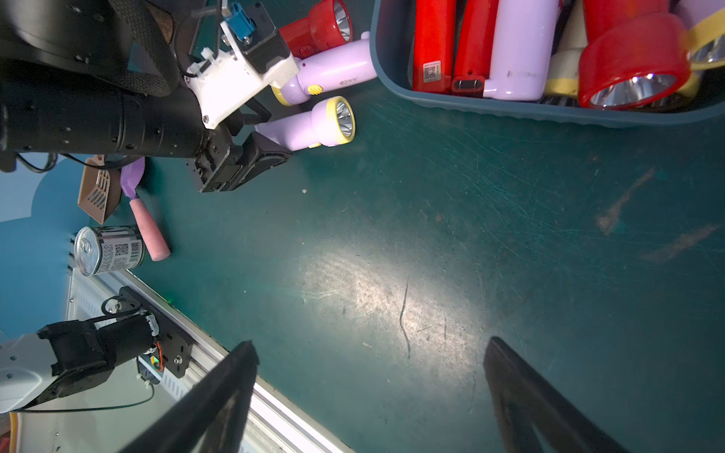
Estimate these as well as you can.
how far do the fingers have to go forward to get to the red flashlight near (317, 28)
A) 43.5 cm B) 127.4 cm C) 25.4 cm D) 74.4 cm
C
to get to the gripped lilac flashlight near (310, 128), which way does the gripper go and how far on each axis
A) 5.7 cm right; 4.7 cm down; 22.1 cm forward B) 5.7 cm left; 4.7 cm down; 22.1 cm forward C) 5.7 cm left; 4.7 cm up; 22.1 cm forward D) 5.7 cm right; 4.7 cm up; 22.1 cm forward
C
Camera-to-storage box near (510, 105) range?
A) 17.8 cm B) 3.9 cm C) 8.3 cm
A
My camera shows the red flashlight near (317, 28); should I move up or down in this frame to point straight at it?
A) up B) down
A
Is the storage box positioned to the left or right of the gripper in this frame?
A) left B) right
B
To line the tool tip up with the storage box, do you move up or down in the image?
A) down B) up
B
